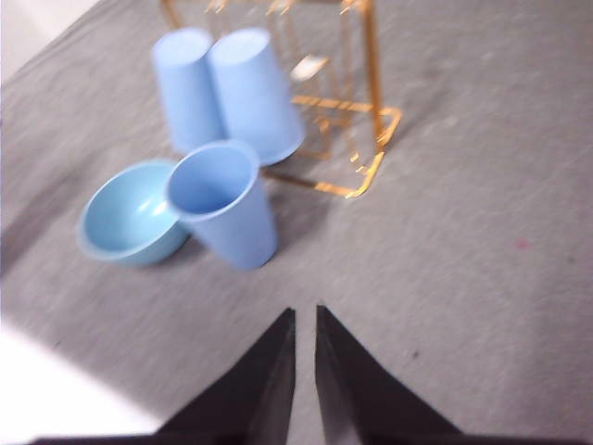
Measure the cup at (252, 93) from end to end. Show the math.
True size ≈ 12.6 cm
Edge pixels: (229, 34), (278, 160)
Size in pixels = √((278 - 229)² + (160 - 34)²) = 135 px
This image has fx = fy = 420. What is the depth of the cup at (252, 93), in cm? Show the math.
Depth = focal length · true size / size in pixels = 420 · 12.6 / 135 = 39.2 cm
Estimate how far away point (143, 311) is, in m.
0.417
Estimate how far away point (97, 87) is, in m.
0.701
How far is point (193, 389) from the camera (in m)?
0.357
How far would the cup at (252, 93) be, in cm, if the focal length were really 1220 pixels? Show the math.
Depth = focal length · true size / size in pixels = 1220 · 12.6 / 135 = 113.9 cm
